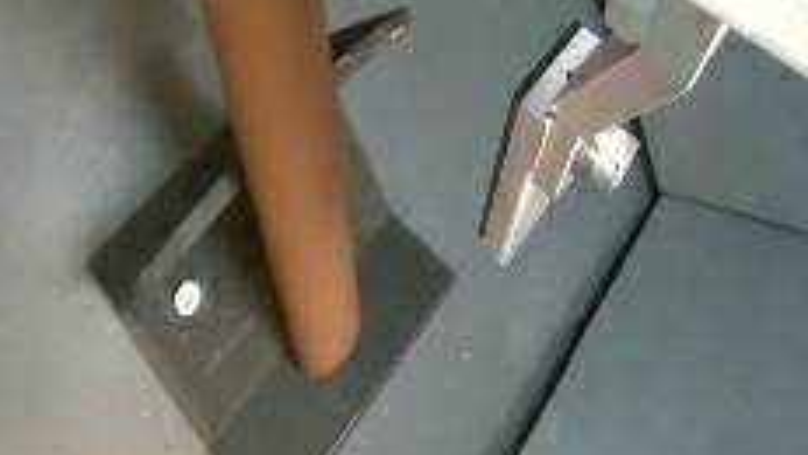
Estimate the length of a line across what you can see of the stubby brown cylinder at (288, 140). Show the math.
Physical size ≈ 2.9 cm
Edges: (239, 148), (336, 134)
Apparent size = √((336 - 239)² + (148 - 134)²) = 98 px
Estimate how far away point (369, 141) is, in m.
0.276
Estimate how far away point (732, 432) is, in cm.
34.0
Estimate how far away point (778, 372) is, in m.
0.357
